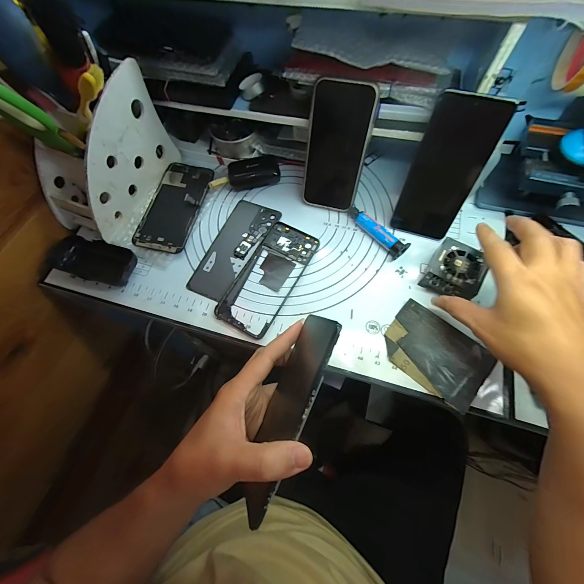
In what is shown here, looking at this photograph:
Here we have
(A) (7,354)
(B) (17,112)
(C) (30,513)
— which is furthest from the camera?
(C) (30,513)

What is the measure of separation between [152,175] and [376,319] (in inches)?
14.94

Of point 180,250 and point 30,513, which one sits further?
point 30,513

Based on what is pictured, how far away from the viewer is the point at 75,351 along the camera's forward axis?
0.44 m

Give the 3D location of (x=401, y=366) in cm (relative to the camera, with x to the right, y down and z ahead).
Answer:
(12.5, 8.4, 31.0)

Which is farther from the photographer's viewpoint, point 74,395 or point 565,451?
point 74,395

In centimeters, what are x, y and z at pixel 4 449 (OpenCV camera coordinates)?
(-41.0, 22.4, 38.9)

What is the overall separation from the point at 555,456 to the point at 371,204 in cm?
33.0

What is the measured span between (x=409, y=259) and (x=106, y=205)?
402 millimetres

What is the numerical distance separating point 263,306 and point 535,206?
15.00 inches

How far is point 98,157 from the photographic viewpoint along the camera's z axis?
320 millimetres

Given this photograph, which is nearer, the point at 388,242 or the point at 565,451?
the point at 565,451

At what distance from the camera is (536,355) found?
20.6 centimetres

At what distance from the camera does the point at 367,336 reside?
12.86 inches

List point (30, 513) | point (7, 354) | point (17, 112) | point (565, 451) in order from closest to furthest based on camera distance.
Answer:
point (565, 451) < point (17, 112) < point (7, 354) < point (30, 513)

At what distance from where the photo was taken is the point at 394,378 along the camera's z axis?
30.7cm

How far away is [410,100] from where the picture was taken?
300 mm

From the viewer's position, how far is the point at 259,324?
0.34 meters

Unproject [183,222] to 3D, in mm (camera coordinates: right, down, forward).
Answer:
(-155, -99, 389)

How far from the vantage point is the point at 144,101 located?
0.35 m

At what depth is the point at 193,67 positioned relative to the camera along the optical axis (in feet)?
1.10

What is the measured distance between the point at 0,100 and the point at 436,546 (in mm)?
810

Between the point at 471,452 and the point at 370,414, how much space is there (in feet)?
0.82
